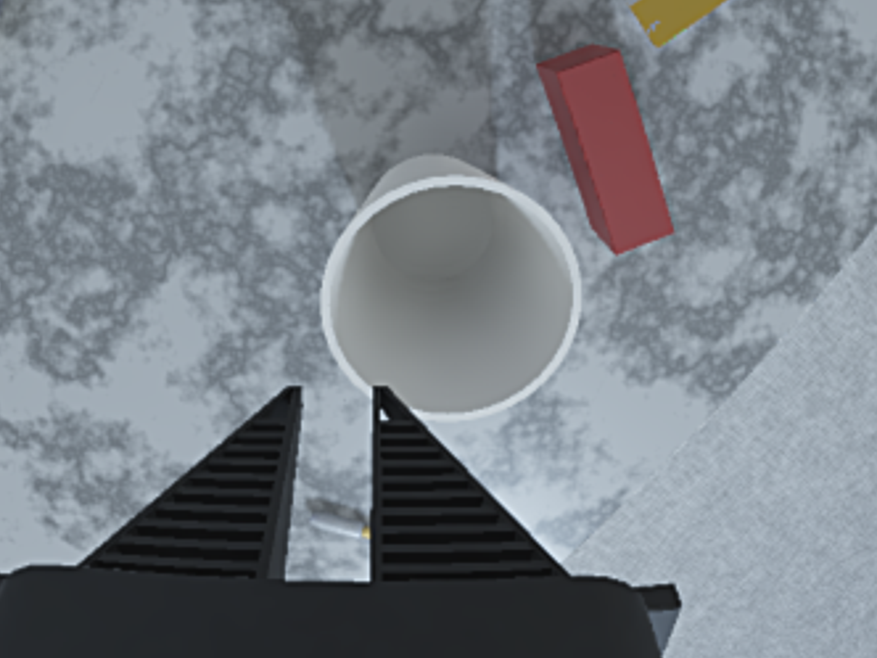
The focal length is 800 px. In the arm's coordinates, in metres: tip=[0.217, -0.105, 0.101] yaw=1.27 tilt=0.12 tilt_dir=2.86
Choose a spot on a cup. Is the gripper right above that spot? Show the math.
Cup: pixel (450, 292)
Spot straight below the gripper: (353, 245)
Offset right in the image ≈ 0.041 m
Offset up in the image ≈ -0.034 m
Image right, in the arm's axes = (cos(yaw), sin(yaw)) = (cos(1.27), sin(1.27)) = (0.296, 0.955)
Image up, in the arm's axes = (-sin(yaw), cos(yaw)) = (-0.955, 0.296)
Move = offset right × image right + offset up × image up = 0.041 × (0.296, 0.955) + (-0.034) × (-0.955, 0.296) = (0.045, 0.029) m
Target = tip + move = (0.217, -0.105) + (0.045, 0.029) = (0.262, -0.076) m
Distance to move = √(0.045² + 0.029²) = 0.054 m
Lined up (within 0.02 m)? 0.054 ≥ 0.02, so no
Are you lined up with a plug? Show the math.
Plug: pixel (339, 524)
Spot straight below the gripper: (353, 245)
Offset right in the image ≈ -0.011 m
Offset up in the image ≈ -0.171 m
Image right, in the arm's axes = (cos(yaw), sin(yaw)) = (cos(1.27), sin(1.27)) = (0.296, 0.955)
Image up, in the arm's axes = (-sin(yaw), cos(yaw)) = (-0.955, 0.296)
Move = offset right × image right + offset up × image up = -0.011 × (0.296, 0.955) + (-0.171) × (-0.955, 0.296) = (0.160, -0.061) m
Target = tip + move = (0.217, -0.105) + (0.160, -0.061) = (0.377, -0.166) m
Distance to move = √(0.160² + (-0.061)²) = 0.171 m
Lined up (within 0.02 m)? 0.171 ≥ 0.02, so no
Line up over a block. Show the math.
Block: pixel (606, 146)
Spot straight below the gripper: (353, 245)
Offset right in the image ≈ 0.100 m
Offset up in the image ≈ 0.037 m
Image right, in the arm's axes = (cos(yaw), sin(yaw)) = (cos(1.27), sin(1.27)) = (0.296, 0.955)
Image up, in the arm's axes = (-sin(yaw), cos(yaw)) = (-0.955, 0.296)
Move = offset right × image right + offset up × image up = 0.100 × (0.296, 0.955) + 0.037 × (-0.955, 0.296) = (-0.006, 0.106) m
Target = tip + move = (0.217, -0.105) + (-0.006, 0.106) = (0.211, 0.001) m
Distance to move = √((-0.006)² + 0.106²) = 0.106 m
Lined up before moving (within 0.02 m)? 0.106 ≥ 0.02, so no
